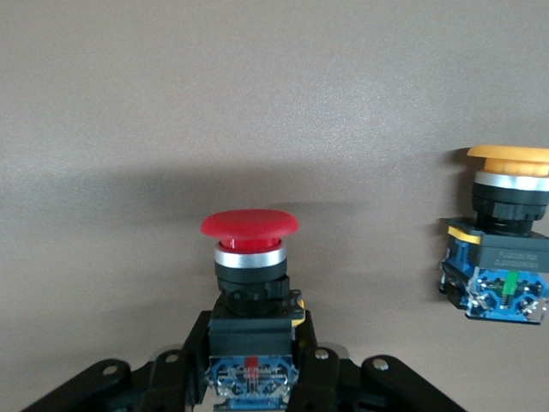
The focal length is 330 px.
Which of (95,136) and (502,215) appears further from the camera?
(95,136)

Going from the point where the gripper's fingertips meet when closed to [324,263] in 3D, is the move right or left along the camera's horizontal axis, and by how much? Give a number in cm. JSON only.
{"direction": "right", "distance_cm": 3.5}

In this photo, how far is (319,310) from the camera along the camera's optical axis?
0.17 meters

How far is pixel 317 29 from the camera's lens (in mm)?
153

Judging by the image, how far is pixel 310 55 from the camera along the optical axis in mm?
155

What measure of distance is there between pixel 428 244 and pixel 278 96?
0.10 metres

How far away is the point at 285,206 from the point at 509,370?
5.89 inches

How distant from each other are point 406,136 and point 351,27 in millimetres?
57

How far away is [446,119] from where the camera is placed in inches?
6.22

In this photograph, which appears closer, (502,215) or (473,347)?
(502,215)

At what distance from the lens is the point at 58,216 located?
0.17 meters

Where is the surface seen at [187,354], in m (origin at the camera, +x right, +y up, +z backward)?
(-0.032, -0.053, -0.119)

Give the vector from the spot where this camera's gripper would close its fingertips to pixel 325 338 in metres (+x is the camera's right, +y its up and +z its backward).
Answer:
(0.037, -0.010, -0.012)

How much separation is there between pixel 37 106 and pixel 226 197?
0.338ft

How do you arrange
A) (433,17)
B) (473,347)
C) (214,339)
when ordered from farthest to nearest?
1. (473,347)
2. (433,17)
3. (214,339)

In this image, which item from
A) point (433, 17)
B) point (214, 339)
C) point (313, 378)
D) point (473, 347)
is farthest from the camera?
point (473, 347)

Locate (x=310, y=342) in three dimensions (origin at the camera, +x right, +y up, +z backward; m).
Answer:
(0.013, -0.052, -0.128)

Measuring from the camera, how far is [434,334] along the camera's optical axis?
0.571 feet

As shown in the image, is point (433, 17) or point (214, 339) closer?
point (214, 339)

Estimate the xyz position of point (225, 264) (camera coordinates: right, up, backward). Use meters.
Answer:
(-0.020, -0.022, -0.127)

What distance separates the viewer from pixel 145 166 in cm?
16.4

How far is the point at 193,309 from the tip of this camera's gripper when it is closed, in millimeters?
35

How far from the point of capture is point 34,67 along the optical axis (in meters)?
0.16

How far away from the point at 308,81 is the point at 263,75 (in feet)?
0.07

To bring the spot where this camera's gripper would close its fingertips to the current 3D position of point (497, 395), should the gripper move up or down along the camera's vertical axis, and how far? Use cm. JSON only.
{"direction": "down", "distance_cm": 4.2}

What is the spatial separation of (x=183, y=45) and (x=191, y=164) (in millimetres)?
56

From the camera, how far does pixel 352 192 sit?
0.538ft
